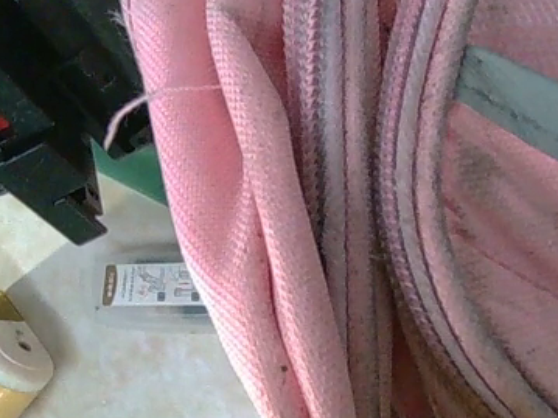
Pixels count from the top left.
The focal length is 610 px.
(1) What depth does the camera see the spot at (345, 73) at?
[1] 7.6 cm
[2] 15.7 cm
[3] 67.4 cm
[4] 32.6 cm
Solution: 1
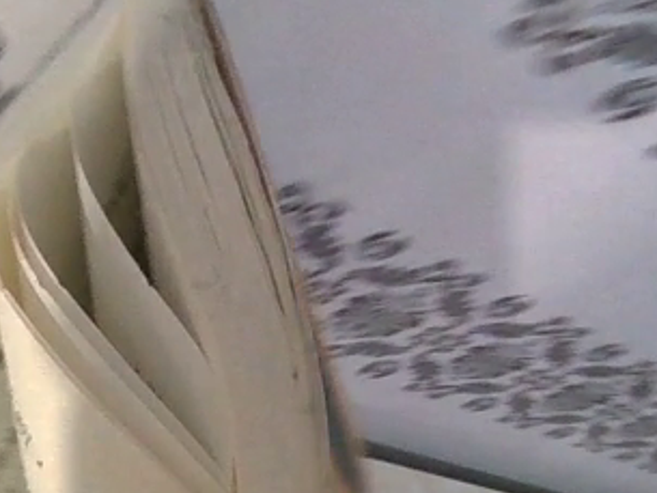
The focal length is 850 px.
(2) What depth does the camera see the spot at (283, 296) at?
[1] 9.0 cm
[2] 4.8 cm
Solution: 1
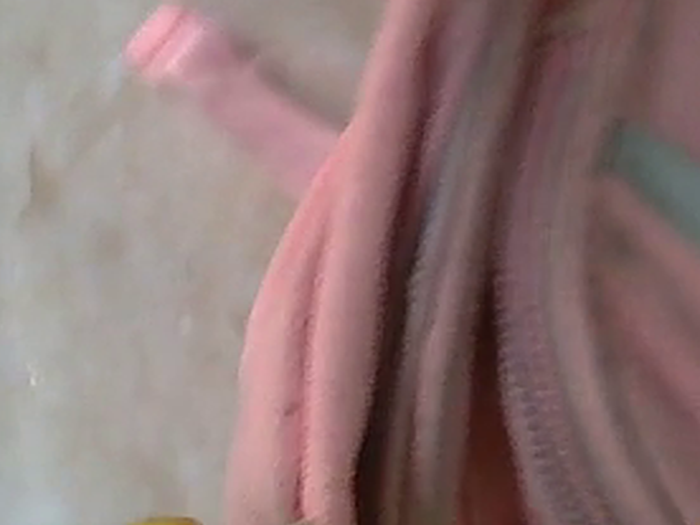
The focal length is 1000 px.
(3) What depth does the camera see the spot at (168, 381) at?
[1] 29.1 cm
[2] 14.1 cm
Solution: 1
